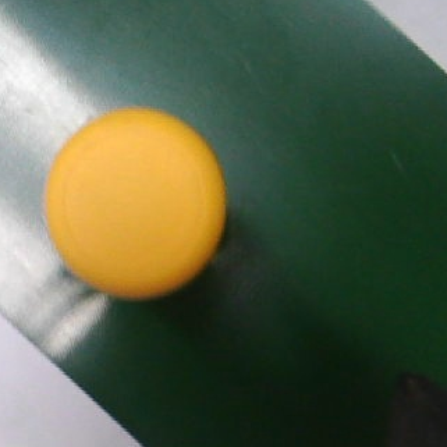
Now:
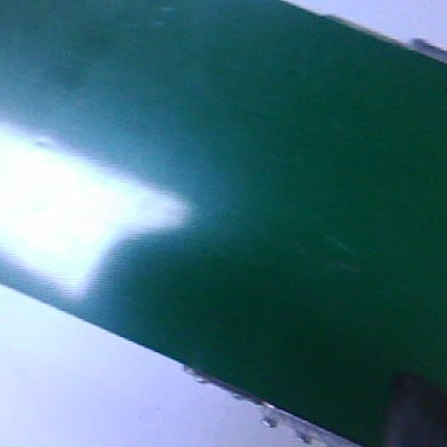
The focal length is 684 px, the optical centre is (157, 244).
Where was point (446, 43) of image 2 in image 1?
out of view
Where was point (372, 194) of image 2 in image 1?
out of view
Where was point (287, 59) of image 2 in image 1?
out of view
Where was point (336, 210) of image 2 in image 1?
out of view
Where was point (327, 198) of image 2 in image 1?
out of view
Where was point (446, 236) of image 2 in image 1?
out of view
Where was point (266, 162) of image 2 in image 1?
out of view
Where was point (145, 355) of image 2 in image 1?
out of view
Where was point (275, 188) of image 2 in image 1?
out of view
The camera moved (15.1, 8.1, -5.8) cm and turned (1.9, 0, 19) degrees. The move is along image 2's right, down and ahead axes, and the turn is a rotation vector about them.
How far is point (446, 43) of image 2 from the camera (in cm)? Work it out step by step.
Same point in image 1: out of view, so can't triangulate
Depth by eye ≈ 33.7 cm
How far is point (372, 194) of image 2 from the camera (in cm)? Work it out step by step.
Same point in image 1: out of view, so can't triangulate
Depth by eye ≈ 26.7 cm
